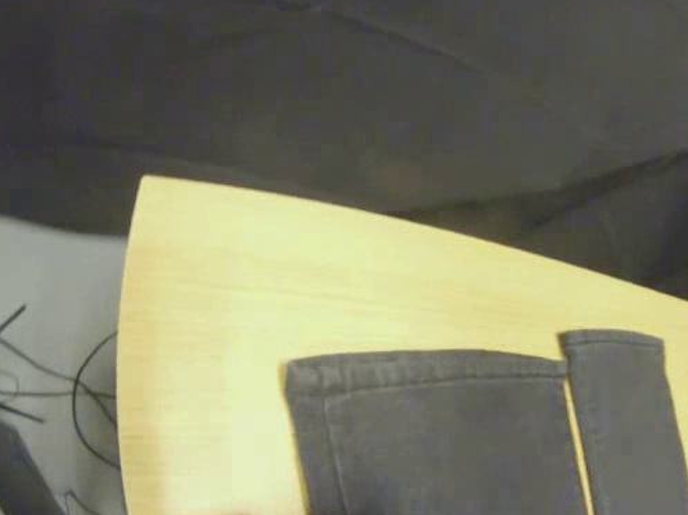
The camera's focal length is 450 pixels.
If I drew a straight line from the surface at x=534, y=296 to the surface at x=562, y=117, how long would it be? (Unit: cm) Tell me briefly.
Answer: I get 71 centimetres.
If I drew a straight line from the surface at x=594, y=429 to the surface at x=574, y=29, how long would it be? (Unit: cm) Tell me briefly.
Answer: I get 75 centimetres.
If I drew a straight line from the surface at x=106, y=275 to the surface at x=635, y=250, how long would it be? (Unit: cm) Tell me briefly.
Answer: I get 139 centimetres.
What's the depth of the surface at x=546, y=215 in this frame? (Unit: cm) Tell me briefly.
Answer: Approximately 131 centimetres.
From where this photo was taken, how far away is the surface at x=534, y=296? (Unit: cm) Tell me briefly.
Answer: I'd say 36 centimetres.
Between the surface at x=106, y=275 and the surface at x=594, y=429, which is nearer the lens? Tell me briefly.
Answer: The closer one is the surface at x=594, y=429.
